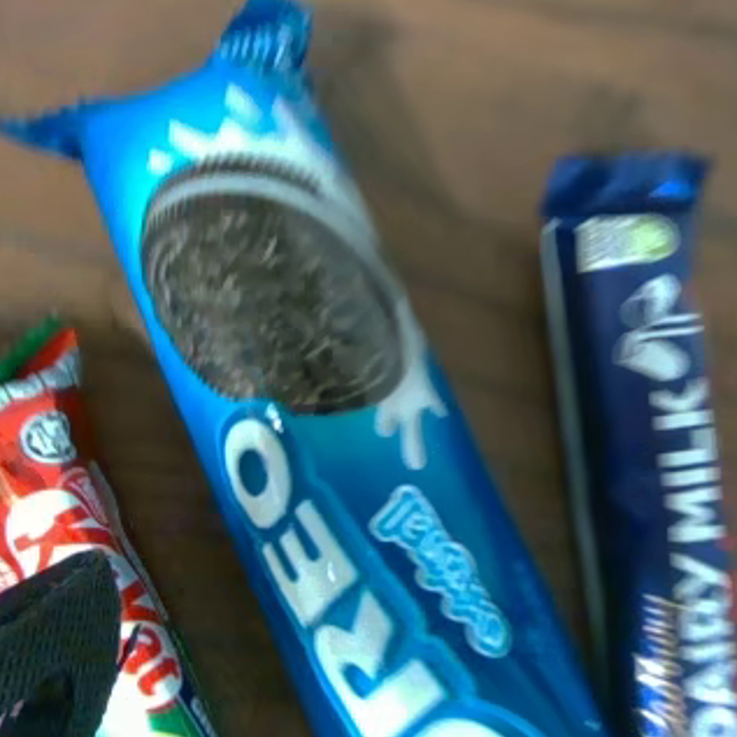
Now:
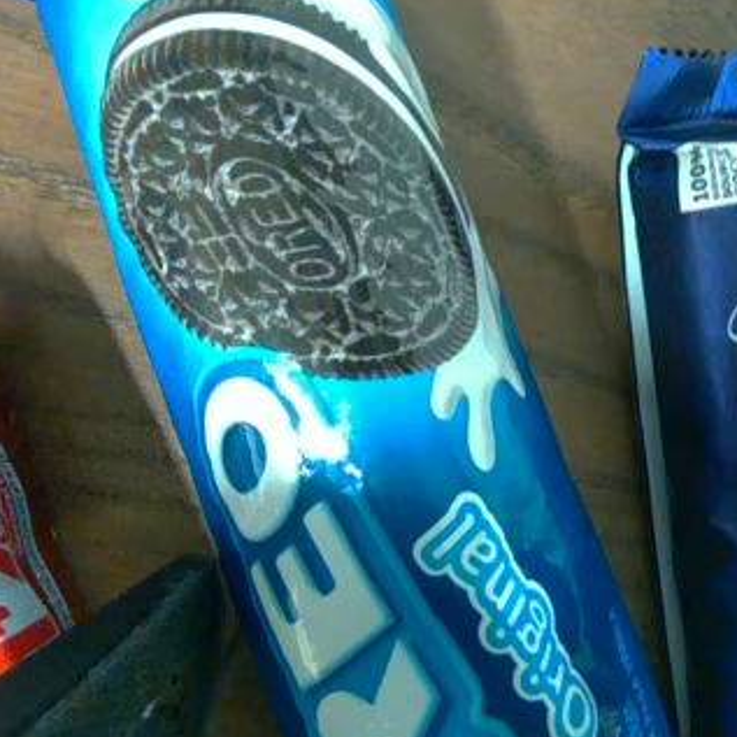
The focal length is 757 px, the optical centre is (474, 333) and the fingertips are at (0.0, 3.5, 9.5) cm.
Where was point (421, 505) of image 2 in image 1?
[373, 495]
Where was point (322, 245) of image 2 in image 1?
[297, 328]
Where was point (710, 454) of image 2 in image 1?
[604, 447]
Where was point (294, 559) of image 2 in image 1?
[292, 538]
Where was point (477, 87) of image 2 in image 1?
[423, 178]
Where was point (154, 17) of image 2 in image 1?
[174, 181]
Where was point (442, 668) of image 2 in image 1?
[396, 604]
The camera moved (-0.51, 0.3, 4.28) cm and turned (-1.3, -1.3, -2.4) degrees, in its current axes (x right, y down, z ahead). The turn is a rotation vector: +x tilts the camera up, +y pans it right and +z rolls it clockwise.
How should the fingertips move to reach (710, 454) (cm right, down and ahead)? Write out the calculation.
In image 1: (604, 447)
Lens distortion: small
Without the rotation = (604, 447) rotated by (1.3, 1.3, 2.4) degrees = (617, 436)
Shift in x = 617 − 710 = -93 px
Pixels from centre = 617 − 474 = 143 px
Depth = (focal length × move right − pixels from centre × move ahead) / shift = (757 × (-0.51) − 143 × 4.28) / (-93) = (-386.07 − 612.04) / (-93) = -998.11 / (-93) = 10.7 cm
Right of the camera = (x − centre x) × depth / focal length = (710 − 474) × 10.7 / 757 = 3.3 cm
Down from the camera = (y − centre y) × depth / focal length = (454 − 333) × 10.7 / 757 = 1.7 cm
From the fingertips = (right, down, depth) − fingertips = (3.3, 1.7, 10.7) − (0.0, 3.5, 9.5) = (3.3, -1.8, 1.2) cm
Between the fingers? no
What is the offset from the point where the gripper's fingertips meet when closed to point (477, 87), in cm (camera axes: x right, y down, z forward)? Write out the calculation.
In image 1: (423, 178)
Lens distortion: small
Without the rotation = (423, 178) rotated by (1.3, 1.3, 2.4) degrees = (447, 159)
Shift in y = 159 − 87 = 72 px
Pixels from centre = 159 − 333 = -174 px
Depth = (focal length × move down − pixels from centre × move ahead) / shift = (757 × 0.3 − (-174) × 4.28) / 72 = (227.1 − (-744.72)) / 72 = 971.82 / 72 = 13.5 cm
Right of the camera = (x − centre x) × depth / focal length = (477 − 474) × 13.5 / 757 = 0.1 cm
Down from the camera = (y − centre y) × depth / focal length = (87 − 333) × 13.5 / 757 = -4.4 cm
From the fingertips = (right, down, depth) − fingertips = (0.1, -4.4, 13.5) − (0.0, 3.5, 9.5) = (0.1, -7.9, 4.0) cm
Between the fingers? no
